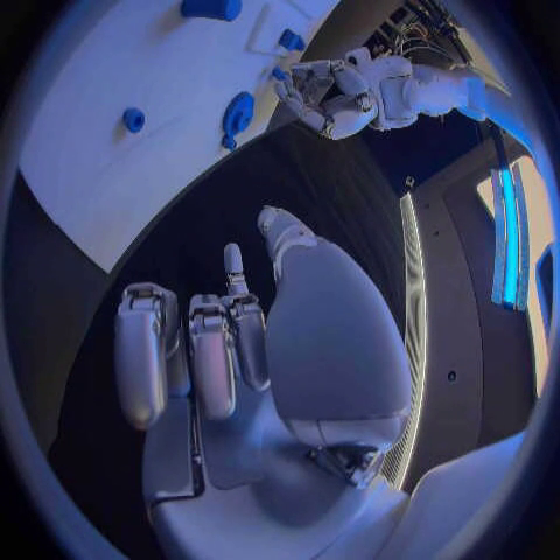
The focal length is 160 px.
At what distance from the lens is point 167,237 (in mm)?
207

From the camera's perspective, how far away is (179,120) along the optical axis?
116 millimetres

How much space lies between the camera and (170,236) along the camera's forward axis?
21.1 cm

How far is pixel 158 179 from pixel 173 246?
91 mm

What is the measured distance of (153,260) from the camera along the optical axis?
0.634ft

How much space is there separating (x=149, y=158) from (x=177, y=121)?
0.04m

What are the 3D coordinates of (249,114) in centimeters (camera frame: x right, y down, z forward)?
(-4.2, -20.3, 19.0)

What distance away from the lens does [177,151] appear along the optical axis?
0.481 feet

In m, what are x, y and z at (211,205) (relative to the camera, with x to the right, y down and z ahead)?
(-0.116, -0.106, 0.258)

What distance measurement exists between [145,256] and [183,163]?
0.12 meters

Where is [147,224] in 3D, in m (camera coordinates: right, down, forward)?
(-0.184, -0.063, 0.175)

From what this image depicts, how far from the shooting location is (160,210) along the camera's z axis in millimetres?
186

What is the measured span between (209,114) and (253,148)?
0.20m

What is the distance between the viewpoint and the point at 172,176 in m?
0.17

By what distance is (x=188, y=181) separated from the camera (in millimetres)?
208

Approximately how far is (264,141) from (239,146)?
98 mm

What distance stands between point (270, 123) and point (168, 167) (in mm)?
281

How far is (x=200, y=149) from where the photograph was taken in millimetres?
183
